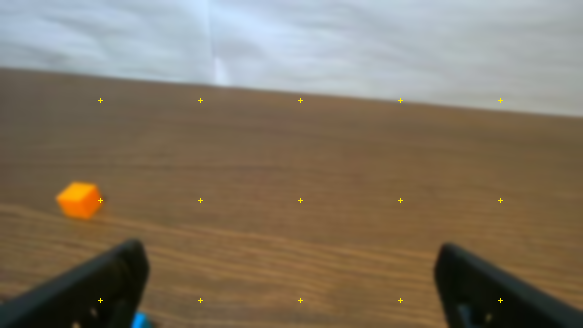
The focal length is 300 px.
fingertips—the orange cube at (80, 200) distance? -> Around 300 mm, I'd say.
